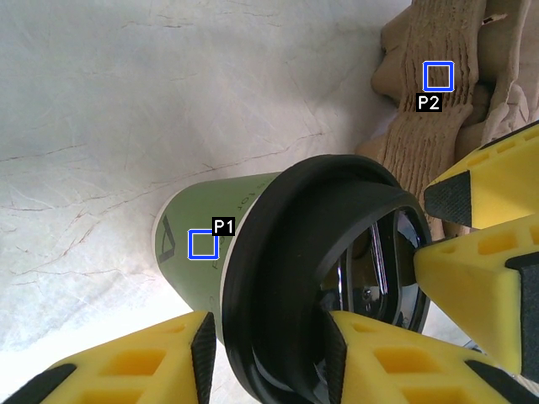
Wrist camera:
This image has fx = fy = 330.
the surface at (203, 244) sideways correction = 22 millimetres left
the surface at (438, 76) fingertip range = 211 millimetres
